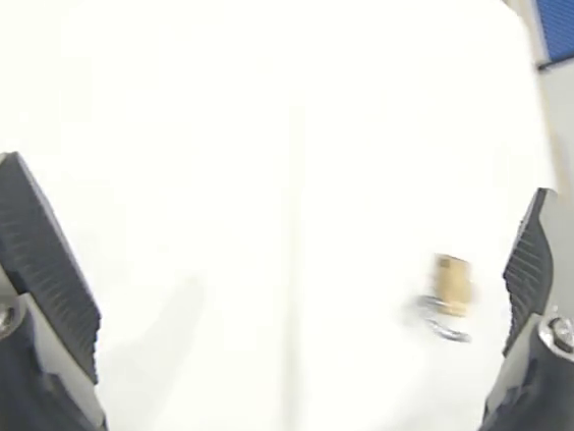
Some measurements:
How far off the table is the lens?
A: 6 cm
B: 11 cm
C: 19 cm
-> C
